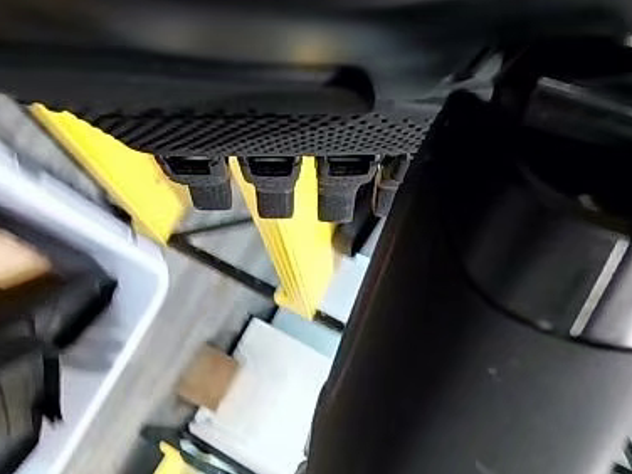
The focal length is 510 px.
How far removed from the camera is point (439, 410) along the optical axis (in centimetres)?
6.1

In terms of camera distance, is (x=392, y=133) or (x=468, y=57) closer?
(x=468, y=57)

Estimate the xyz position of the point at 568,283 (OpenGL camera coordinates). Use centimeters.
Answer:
(2.5, -0.5, -5.0)

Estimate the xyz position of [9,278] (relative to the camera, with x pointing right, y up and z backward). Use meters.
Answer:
(-0.344, -0.047, -0.568)

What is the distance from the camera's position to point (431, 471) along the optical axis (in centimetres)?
6.6

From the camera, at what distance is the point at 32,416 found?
0.58 m

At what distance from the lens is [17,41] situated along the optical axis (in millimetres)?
55

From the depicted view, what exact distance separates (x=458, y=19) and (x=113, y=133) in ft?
0.24

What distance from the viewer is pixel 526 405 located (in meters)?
0.06

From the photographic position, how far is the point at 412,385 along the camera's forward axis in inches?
2.46

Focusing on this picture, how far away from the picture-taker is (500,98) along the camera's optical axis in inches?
2.11

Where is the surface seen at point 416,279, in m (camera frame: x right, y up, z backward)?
(0.012, -0.005, -0.061)

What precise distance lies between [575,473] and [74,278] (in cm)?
64.3

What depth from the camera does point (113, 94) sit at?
67 mm

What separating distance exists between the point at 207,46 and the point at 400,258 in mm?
33

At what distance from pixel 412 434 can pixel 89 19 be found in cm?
6.0

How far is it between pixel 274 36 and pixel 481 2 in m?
0.02

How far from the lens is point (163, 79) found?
2.41 inches

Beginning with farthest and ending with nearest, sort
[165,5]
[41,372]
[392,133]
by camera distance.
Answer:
[41,372] → [392,133] → [165,5]

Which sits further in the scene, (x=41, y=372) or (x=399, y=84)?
(x=41, y=372)

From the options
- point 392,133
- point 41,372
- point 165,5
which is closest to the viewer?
point 165,5

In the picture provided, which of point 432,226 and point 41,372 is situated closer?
point 432,226

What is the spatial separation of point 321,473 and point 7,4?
73 millimetres
